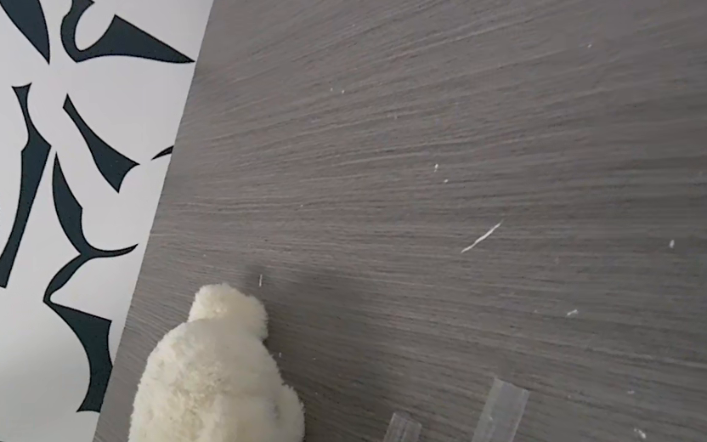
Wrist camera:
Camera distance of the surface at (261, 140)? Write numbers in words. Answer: Fifty-three centimetres
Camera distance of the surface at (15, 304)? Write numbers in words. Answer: Fifty-eight centimetres
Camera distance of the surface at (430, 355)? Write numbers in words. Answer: Thirty-two centimetres
